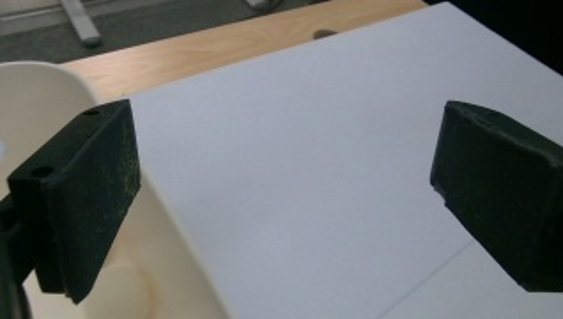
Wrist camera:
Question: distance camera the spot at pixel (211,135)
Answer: 37.0 centimeters

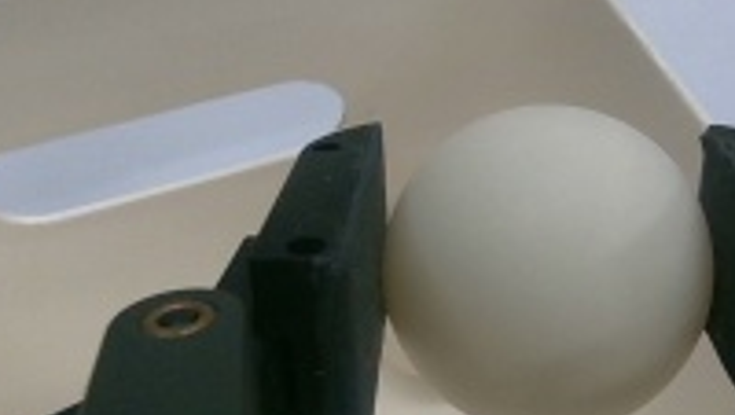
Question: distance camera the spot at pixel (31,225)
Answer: 19.9 centimeters

